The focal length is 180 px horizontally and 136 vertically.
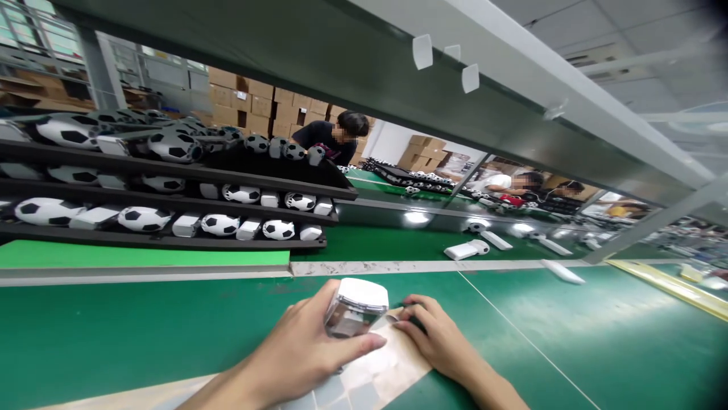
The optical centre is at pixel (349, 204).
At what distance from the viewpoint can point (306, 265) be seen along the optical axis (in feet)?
1.196

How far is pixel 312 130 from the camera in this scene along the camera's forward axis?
4.036 ft

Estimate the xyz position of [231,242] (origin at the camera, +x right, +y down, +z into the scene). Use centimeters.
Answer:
(-21.7, 9.3, 32.4)

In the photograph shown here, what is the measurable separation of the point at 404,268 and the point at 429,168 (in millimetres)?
6487

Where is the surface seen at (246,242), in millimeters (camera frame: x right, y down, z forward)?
(-195, 97, 333)

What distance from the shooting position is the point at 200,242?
0.306 metres

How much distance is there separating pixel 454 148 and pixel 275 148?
7.433 meters

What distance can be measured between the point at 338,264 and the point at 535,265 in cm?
72.3

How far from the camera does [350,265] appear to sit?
0.391 meters

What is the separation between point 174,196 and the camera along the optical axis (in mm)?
303

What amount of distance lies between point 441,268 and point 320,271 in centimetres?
32.0

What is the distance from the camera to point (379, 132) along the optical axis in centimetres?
579.7

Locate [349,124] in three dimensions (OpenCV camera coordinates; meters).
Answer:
(0.001, -0.643, 1.079)

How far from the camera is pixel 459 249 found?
54.3 centimetres

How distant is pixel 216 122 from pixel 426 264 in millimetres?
5699

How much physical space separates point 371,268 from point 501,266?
464mm

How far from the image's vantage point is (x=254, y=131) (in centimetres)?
408.4

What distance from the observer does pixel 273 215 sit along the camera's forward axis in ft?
1.101
